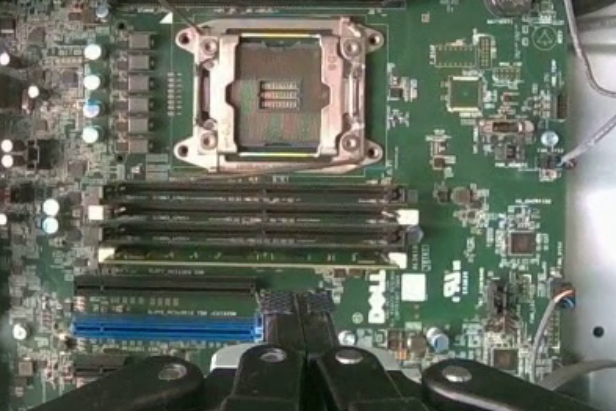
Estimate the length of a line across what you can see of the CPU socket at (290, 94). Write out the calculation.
Actual size ≈ 8.3 cm
Edges: (195, 94), (364, 94)
Size in the image = 364 - 195 = 169 px
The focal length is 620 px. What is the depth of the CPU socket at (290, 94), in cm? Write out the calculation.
Depth = focal length × actual size / size in the image = 620 × 8.3 / 169 = 30.4 cm
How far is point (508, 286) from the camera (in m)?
0.306
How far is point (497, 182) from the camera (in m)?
0.307
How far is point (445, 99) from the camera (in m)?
0.308
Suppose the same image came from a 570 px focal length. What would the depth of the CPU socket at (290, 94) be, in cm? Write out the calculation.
Depth = focal length × actual size / size in the image = 570 × 8.3 / 169 = 28.0 cm
